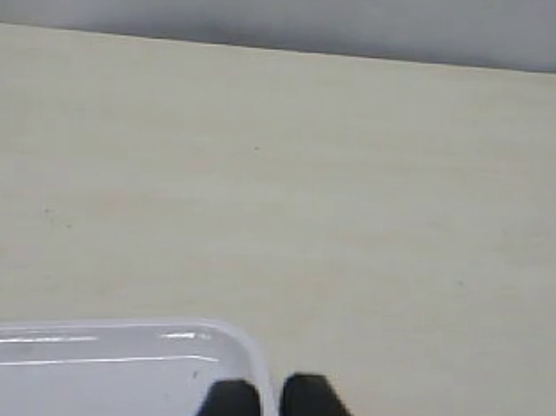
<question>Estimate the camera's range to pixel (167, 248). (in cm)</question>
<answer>It's about 46.1 centimetres away.</answer>
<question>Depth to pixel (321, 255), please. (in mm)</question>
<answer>I'd say 469 millimetres.</answer>
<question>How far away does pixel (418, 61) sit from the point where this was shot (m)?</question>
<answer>I'd say 0.708 metres.</answer>
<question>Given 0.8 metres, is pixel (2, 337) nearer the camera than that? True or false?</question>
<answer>True.</answer>
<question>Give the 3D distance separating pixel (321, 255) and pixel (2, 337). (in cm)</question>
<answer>It's about 17.2 centimetres.</answer>
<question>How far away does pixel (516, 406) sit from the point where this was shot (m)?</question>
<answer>It's about 0.388 metres away.</answer>
